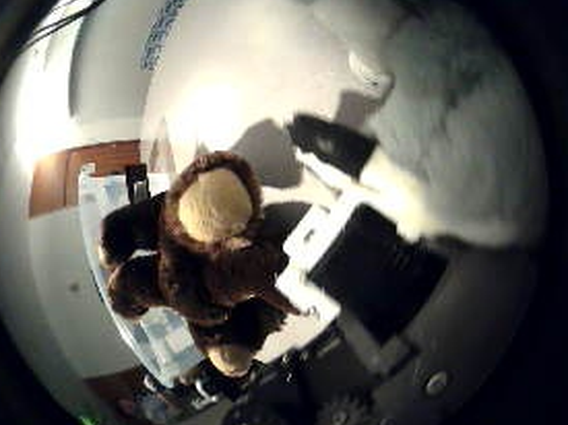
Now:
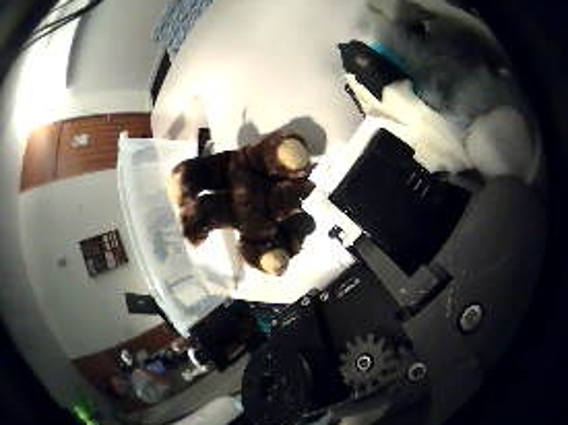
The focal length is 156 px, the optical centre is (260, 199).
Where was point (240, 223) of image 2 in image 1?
[174, 306]
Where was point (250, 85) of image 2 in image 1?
[201, 96]
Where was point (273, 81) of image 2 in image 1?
[221, 82]
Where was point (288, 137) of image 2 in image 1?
[210, 170]
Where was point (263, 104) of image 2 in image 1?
[213, 117]
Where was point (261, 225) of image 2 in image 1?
[198, 314]
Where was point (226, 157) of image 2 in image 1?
[157, 207]
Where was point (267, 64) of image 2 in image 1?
[215, 63]
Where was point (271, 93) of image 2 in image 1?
[220, 100]
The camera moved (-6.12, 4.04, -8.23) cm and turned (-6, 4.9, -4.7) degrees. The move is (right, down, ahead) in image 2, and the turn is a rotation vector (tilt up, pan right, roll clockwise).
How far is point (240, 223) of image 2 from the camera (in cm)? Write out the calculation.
Match in image 1: (174, 306)
Lens distortion: too large to triangulate
Depth by eye: about 18.3 cm
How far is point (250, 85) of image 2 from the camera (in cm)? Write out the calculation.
Match in image 1: (201, 96)
Lens distortion: too large to triangulate
Depth by eye: about 23.0 cm
